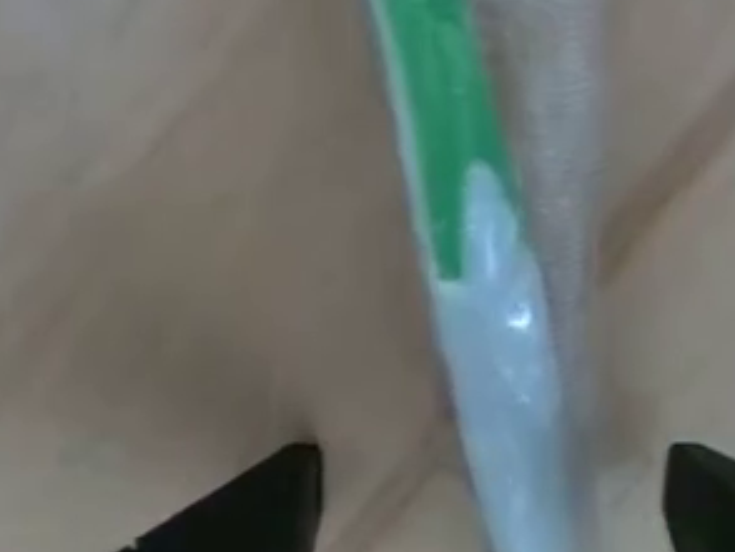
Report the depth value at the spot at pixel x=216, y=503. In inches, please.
about 3.3 inches

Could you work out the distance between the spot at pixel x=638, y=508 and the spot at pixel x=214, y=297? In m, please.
about 0.059 metres

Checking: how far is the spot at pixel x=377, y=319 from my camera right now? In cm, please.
about 9.0 centimetres

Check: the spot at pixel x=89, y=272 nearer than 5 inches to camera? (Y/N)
Y

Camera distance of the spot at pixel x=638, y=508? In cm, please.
about 10.0 centimetres

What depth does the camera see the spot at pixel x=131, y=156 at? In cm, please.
about 8.4 centimetres

